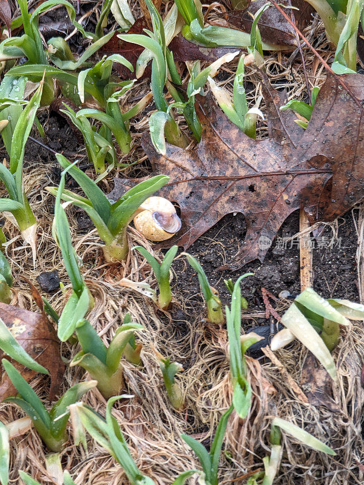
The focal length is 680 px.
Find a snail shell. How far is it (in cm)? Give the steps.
Location: (157, 219)
Edges: (139, 207), (177, 231)
Size in the image = √((177 − 139)² + (231 − 207)²) = 45 px
Actual size ≈ 2.3 cm
Distance from the camera = focal length × actual size / size in the image = 680 × 2.3 / 45 = 34.8 cm
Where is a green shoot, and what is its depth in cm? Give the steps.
Location: (72, 270)
Edges: (57, 155), (70, 335)
Size in the image = √((70 − 57)² + (335 − 155)²) = 180 px
Actual size ≈ 7.8 cm
Distance from the camera = focal length × actual size / size in the image = 680 × 7.8 / 180 = 29.5 cm
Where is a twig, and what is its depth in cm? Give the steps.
Location: (305, 253)
Edges: (303, 208), (307, 287)
Size in the image = √((307 − 303)² + (287 − 208)²) = 79 px
Actual size ≈ 4.0 cm
Distance from the camera = focal length × actual size / size in the image = 680 × 4.0 / 79 = 34.4 cm
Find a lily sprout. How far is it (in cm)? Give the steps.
Location: (106, 210)
Edges: (56, 157), (130, 221)
Size in the image = √((130 − 56)² + (221 − 157)²) = 98 px
Actual size ≈ 4.7 cm
Distance from the camera = focal length × actual size / size in the image = 680 × 4.7 / 98 = 32.6 cm
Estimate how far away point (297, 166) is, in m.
0.35
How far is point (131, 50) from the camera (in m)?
0.40
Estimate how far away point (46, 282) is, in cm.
35.1
